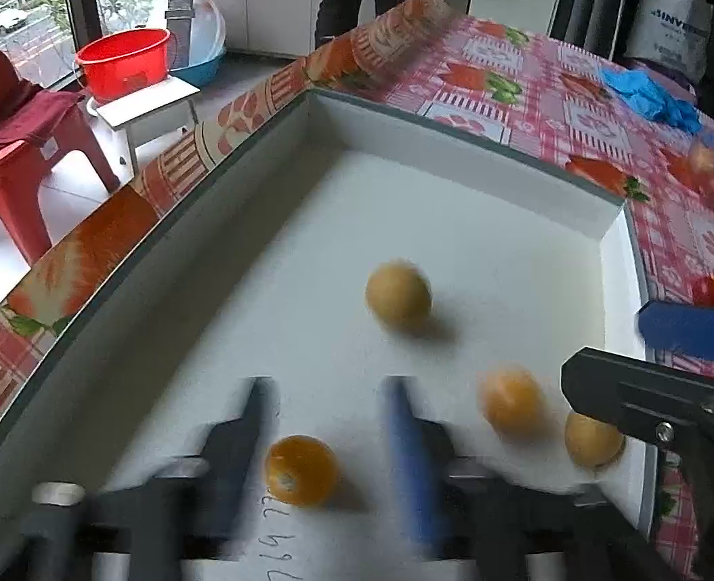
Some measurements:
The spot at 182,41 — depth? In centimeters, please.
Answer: 131.4 centimetres
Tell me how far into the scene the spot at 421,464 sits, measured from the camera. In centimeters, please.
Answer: 7.8 centimetres
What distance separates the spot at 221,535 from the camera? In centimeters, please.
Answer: 6.3 centimetres
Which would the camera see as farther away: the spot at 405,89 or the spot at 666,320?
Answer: The spot at 405,89
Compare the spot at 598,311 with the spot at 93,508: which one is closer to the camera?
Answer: The spot at 93,508
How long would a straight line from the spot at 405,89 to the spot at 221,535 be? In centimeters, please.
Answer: 36.0 centimetres
